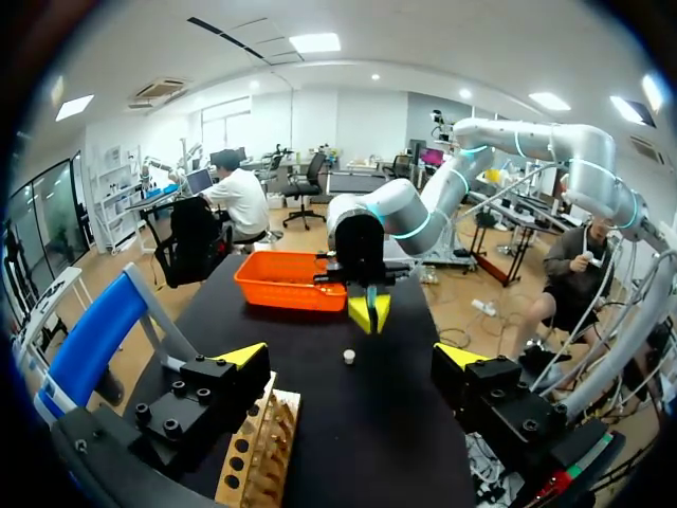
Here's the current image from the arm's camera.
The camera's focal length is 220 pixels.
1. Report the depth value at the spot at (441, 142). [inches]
71.7 in.
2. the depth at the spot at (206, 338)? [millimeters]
444 mm.
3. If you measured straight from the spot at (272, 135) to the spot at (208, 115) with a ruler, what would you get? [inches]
81.4 in.
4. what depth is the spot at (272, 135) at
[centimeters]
439.8 cm.
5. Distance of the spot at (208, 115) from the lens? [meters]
3.988 m.
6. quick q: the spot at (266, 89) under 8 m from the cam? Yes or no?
Yes.
